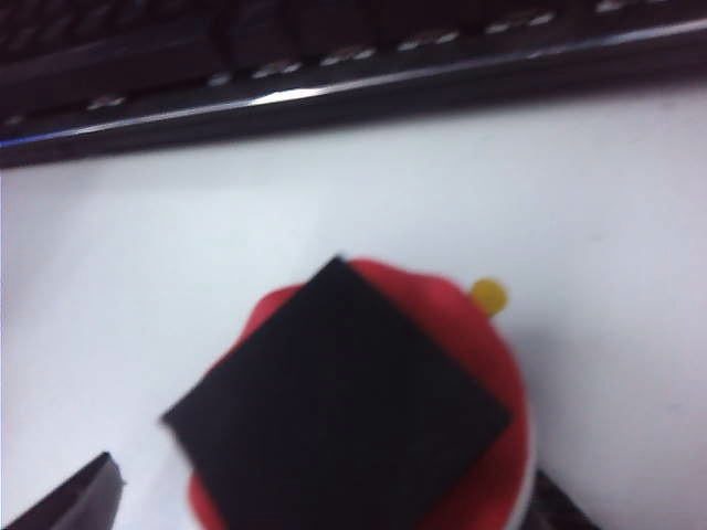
Q1. Which is the more faraway one, point column 683, row 186 or point column 280, row 279?
A1. point column 280, row 279

Q2. Give me the range from the camera to point column 211, row 265. [inches] A rough figure will do. Digits only.
A2. 6

Q3. Between point column 25, row 126 and point column 211, row 265, what's the distance (inches)? A rough figure will do. Digits only.
A3. 4

Q4. How far are point column 336, row 370 and point column 280, row 279 from each other (inches)? A rough figure will do. Digits only.
A4. 3

Q5. In this picture, how far from the camera is point column 227, row 46 (inches)? A rough figure will do. Digits only.
A5. 6

Q6. Which one is more distant from the lens: point column 370, row 87 or point column 25, row 126?
A6. point column 25, row 126

Q7. What's the range from the camera to point column 336, row 370 (inches)? A rough figure will do. Digits only.
A7. 3

